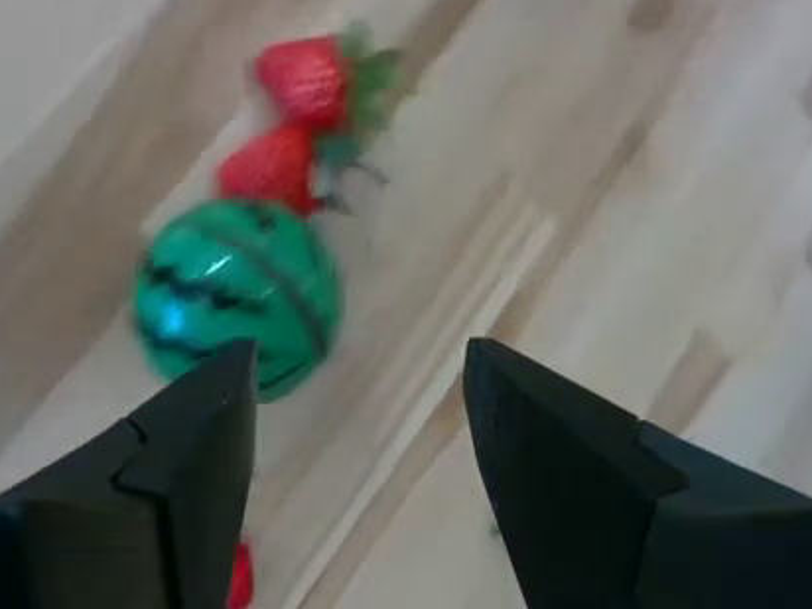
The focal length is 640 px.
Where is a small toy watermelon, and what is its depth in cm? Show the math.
Position in the image: (239, 272)
Opposite edges: (138, 269), (339, 319)
Size in pixels = √((339 - 138)² + (319 - 269)²) = 207 px
True size ≈ 5.8 cm
Depth = focal length · true size / size in pixels = 640 · 5.8 / 207 = 17.9 cm
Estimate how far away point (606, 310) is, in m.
0.282
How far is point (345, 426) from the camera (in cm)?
24.1
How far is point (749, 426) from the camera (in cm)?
31.9
